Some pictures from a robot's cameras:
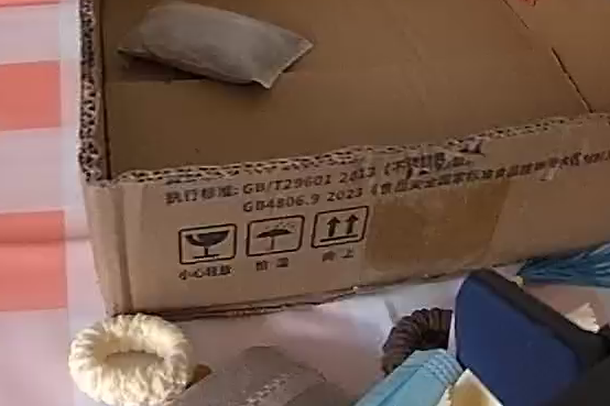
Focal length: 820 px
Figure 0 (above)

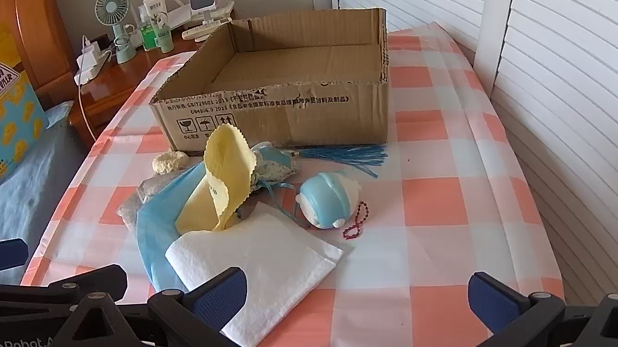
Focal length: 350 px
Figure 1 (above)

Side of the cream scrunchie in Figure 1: left.
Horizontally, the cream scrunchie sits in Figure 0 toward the left.
